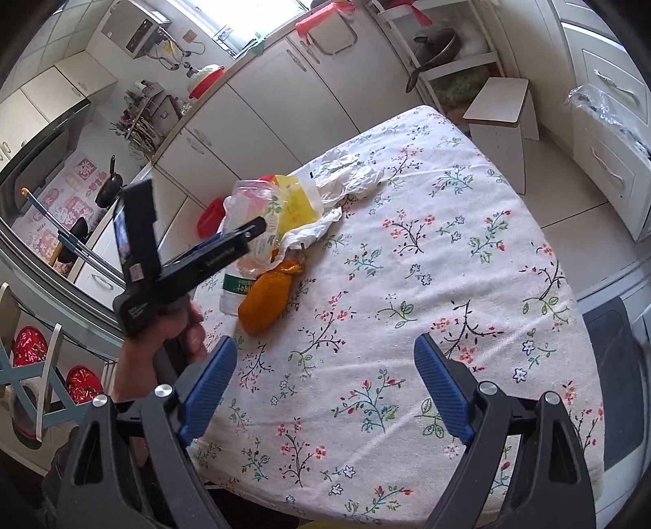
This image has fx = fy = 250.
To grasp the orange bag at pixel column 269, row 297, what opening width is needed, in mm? Somewhere near 44 millimetres.
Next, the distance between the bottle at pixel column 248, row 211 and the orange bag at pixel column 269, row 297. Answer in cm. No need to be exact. approx 10 centimetres
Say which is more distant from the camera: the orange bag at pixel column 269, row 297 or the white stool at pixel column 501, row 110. The white stool is the more distant one.
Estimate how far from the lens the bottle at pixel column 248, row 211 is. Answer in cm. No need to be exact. That's 27 centimetres.
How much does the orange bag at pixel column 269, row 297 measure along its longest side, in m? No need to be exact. Estimated 0.10 metres.
